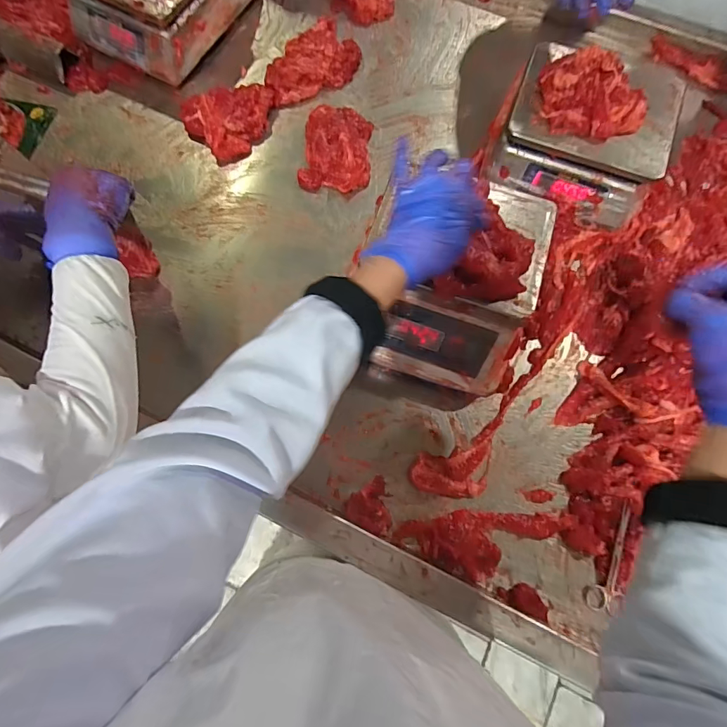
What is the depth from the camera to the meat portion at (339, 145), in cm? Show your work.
Edges: (345, 107), (345, 196)
True span parallel to the image plane ~ 14.7 cm
Span in the image = 196 - 107 = 89 px
Focal length ~ 440 px
Depth = focal length * true span / span in the image = 440 * 14.7 / 89 = 72.7 cm
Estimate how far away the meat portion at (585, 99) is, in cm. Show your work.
Edges: (537, 97), (646, 97)
True span parallel to the image plane ~ 15.0 cm
Span in the image = 646 - 537 = 109 px
Depth = focal length * true span / span in the image = 440 * 15.0 / 109 = 60.6 cm
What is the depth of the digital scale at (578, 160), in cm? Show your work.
Edges: (649, 61), (590, 223)
True span parallel to the image plane ~ 26.5 cm
Span in the image = sqrt((649 - 590)**2 + (223 - 61)**2) = 172 px
Depth = focal length * true span / span in the image = 440 * 26.5 / 172 = 67.8 cm
